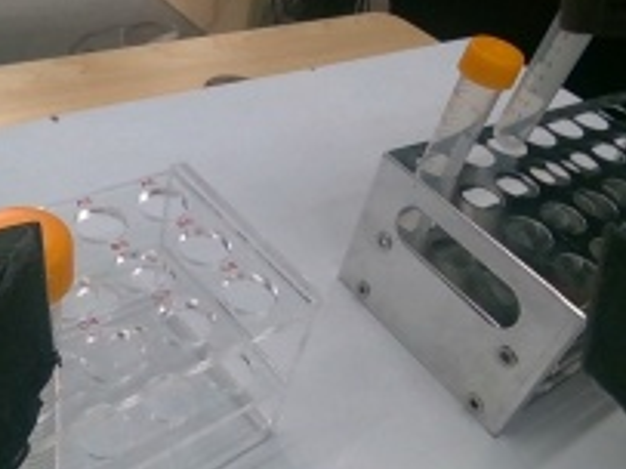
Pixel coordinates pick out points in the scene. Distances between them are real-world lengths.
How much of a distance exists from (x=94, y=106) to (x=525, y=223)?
0.29 meters

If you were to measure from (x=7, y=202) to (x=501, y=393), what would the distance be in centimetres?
23.7

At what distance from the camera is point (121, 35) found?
1.98 metres

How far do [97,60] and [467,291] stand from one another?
0.33 metres

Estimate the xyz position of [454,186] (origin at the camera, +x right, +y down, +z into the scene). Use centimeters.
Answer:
(5.6, -1.9, 27.5)

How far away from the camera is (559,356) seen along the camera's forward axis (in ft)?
0.81

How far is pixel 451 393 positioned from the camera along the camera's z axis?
288 millimetres

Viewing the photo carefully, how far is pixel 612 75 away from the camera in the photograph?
1149 mm

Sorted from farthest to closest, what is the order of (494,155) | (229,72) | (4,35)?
(4,35)
(229,72)
(494,155)

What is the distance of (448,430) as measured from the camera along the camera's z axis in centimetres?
27.4

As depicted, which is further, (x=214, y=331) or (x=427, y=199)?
(x=427, y=199)

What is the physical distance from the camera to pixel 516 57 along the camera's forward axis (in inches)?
9.82

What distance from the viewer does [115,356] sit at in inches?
6.88

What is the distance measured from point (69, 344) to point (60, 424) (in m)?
0.02

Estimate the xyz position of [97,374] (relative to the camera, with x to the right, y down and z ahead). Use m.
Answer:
(-0.056, 0.036, 0.169)

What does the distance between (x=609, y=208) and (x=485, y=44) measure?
3.59 inches

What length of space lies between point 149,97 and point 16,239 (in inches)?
15.36

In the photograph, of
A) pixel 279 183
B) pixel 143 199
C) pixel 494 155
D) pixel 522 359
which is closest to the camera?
pixel 143 199

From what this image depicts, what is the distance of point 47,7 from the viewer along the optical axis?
79.23 inches

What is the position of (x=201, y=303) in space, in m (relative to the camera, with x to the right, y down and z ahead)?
(-0.033, 0.021, 0.197)

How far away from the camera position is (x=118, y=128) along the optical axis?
37.8 centimetres

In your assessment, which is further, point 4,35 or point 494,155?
point 4,35

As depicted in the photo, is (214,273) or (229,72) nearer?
(214,273)
